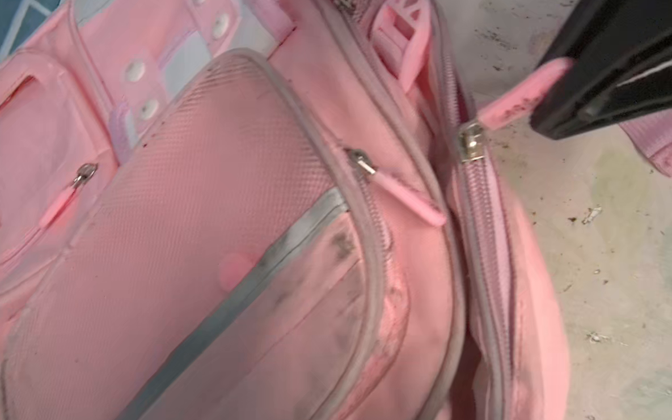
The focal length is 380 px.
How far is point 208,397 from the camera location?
157 mm

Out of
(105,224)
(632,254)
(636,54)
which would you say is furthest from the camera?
(105,224)

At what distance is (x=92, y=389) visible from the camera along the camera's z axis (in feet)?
0.631

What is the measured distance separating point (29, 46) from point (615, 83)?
0.359 m

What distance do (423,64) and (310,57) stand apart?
5.3cm

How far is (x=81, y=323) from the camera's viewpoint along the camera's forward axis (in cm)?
20.5

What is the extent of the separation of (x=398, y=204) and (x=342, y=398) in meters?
0.066

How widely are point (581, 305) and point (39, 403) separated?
0.276 m

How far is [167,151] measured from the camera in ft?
0.645

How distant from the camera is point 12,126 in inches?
11.28

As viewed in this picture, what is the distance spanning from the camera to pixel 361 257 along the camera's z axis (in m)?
0.132

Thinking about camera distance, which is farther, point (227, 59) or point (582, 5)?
point (227, 59)

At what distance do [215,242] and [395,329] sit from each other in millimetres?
86

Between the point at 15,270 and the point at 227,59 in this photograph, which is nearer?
the point at 227,59

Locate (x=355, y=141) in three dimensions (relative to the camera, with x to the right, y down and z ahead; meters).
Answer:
(0.008, -0.023, 0.145)

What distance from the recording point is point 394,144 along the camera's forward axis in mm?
138

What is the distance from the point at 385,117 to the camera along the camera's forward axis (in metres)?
0.142

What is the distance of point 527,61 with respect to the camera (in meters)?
0.217

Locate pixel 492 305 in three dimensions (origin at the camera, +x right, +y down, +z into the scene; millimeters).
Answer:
(50, 29, 115)

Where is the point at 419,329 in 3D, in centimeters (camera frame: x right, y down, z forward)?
(3.0, 3.9, 12.8)

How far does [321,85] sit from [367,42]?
25 mm

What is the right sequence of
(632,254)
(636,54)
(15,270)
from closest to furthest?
(636,54) < (632,254) < (15,270)

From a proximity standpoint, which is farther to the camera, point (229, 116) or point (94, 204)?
point (94, 204)
